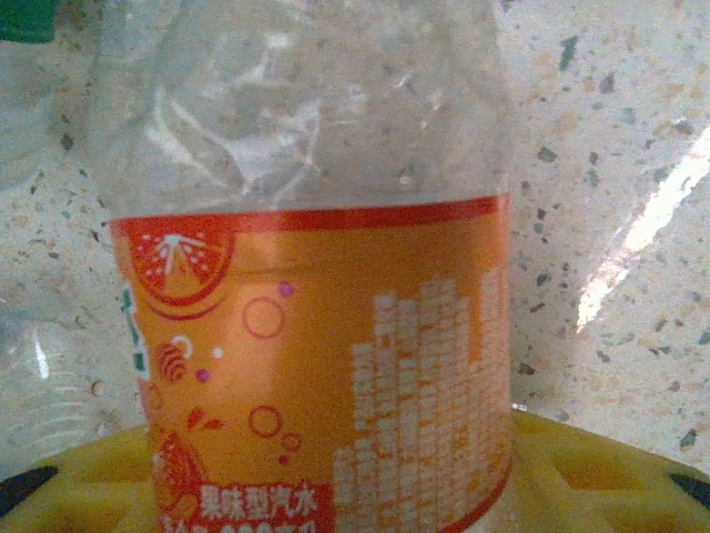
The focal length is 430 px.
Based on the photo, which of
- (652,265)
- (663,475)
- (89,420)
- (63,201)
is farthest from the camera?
(89,420)

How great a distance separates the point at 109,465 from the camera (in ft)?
0.219

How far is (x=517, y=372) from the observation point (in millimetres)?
95

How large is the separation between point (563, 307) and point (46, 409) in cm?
14.7

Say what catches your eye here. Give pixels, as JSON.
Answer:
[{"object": "orange-labelled clear plastic bottle", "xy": [316, 334]}, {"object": "green cap", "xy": [22, 17]}]

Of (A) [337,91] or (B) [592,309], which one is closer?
(A) [337,91]

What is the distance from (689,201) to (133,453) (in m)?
0.105

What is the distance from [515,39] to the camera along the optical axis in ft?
0.244

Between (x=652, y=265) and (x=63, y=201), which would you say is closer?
(x=652, y=265)

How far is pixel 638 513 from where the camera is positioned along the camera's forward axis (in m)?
0.057

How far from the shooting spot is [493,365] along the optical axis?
0.201 feet

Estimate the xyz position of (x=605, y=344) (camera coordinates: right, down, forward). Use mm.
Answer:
(51, 16, 88)

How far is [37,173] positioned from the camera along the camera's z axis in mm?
103

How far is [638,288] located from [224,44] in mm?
85

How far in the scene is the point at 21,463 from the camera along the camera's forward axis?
14.1cm

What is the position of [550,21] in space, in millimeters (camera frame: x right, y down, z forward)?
(33, -41, 73)

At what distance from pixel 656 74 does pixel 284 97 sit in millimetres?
62

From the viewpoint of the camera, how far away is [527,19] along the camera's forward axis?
73 mm
